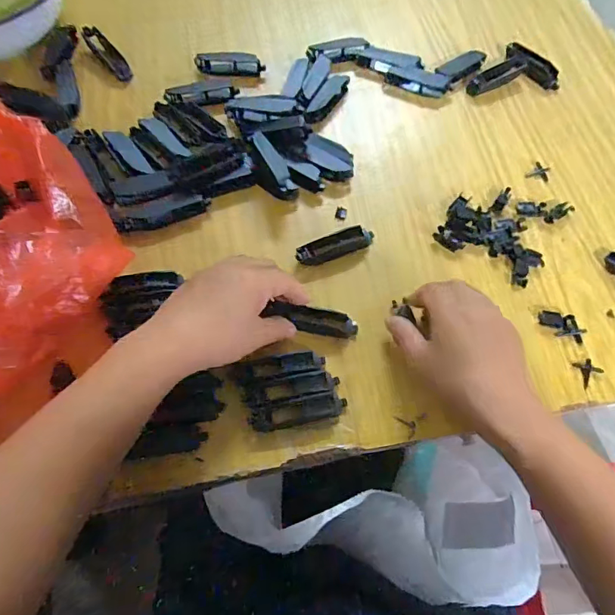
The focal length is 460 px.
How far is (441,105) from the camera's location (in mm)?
504

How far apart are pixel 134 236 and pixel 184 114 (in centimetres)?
15.0

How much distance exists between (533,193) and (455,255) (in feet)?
0.372

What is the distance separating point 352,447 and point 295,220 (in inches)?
8.40

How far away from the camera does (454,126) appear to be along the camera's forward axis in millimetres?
494

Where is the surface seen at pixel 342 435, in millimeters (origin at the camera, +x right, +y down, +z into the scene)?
(27, 98, 350)

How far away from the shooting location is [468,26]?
57.1 cm

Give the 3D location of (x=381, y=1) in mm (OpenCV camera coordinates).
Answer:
(96, -395, 594)

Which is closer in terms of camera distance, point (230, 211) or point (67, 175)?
point (67, 175)

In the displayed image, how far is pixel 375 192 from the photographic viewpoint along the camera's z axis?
1.482 feet

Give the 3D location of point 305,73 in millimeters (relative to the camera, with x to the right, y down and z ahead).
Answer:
(-2, -255, 502)

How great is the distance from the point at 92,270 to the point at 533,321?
362mm

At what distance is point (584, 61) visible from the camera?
54.8cm

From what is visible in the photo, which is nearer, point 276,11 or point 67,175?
point 67,175

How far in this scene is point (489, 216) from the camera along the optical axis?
0.436 metres

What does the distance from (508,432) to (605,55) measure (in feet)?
1.693

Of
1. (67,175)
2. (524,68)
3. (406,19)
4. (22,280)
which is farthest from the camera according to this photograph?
(406,19)

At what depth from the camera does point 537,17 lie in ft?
1.896

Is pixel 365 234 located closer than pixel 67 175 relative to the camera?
No

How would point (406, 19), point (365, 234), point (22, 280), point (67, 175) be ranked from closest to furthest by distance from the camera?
1. point (22, 280)
2. point (67, 175)
3. point (365, 234)
4. point (406, 19)

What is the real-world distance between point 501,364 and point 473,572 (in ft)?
0.970

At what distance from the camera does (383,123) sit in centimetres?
48.7

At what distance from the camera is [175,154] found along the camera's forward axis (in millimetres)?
444
